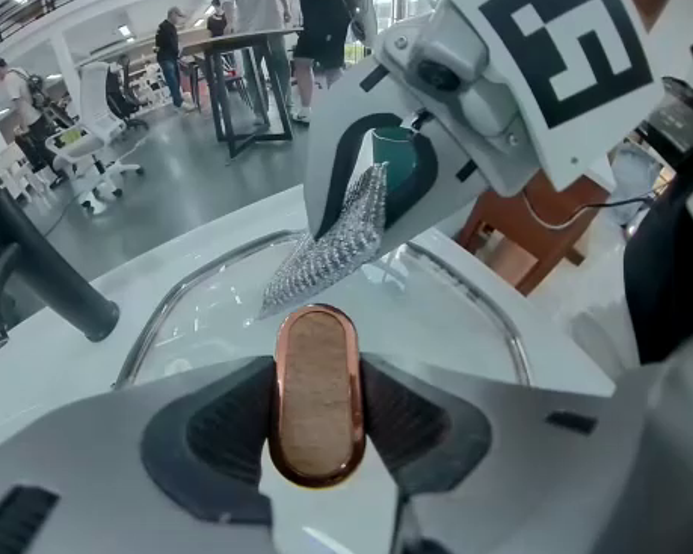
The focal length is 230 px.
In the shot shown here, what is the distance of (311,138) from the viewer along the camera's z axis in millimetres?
107

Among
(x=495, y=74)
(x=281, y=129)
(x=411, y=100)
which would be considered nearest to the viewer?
(x=495, y=74)

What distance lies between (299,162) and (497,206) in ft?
4.12

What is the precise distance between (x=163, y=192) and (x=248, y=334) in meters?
1.64

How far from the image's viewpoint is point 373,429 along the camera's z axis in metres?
0.09

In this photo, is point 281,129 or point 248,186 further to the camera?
point 281,129

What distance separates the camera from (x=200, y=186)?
121.1 cm

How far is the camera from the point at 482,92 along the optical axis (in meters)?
0.07

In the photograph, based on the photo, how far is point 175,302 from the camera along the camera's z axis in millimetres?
175

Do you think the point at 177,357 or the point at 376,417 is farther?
the point at 177,357

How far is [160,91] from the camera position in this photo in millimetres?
2377

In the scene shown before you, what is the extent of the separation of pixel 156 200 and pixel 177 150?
0.82m

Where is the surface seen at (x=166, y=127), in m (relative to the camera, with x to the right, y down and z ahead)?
(-2.212, -1.815, 1.864)

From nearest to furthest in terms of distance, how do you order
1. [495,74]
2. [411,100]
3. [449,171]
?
[495,74] → [411,100] → [449,171]

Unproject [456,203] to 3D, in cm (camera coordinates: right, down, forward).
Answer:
(6.4, -4.0, 12.1)

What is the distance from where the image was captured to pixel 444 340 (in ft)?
0.60

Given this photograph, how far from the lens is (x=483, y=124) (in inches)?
3.14

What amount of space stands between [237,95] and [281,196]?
99.83 inches

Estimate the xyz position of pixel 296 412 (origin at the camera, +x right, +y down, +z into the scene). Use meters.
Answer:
(-0.019, 0.057, 0.087)

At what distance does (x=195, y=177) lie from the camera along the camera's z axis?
1.27m

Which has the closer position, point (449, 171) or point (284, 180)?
point (449, 171)

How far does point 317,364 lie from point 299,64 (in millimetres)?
1915

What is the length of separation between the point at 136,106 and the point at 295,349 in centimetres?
453.0
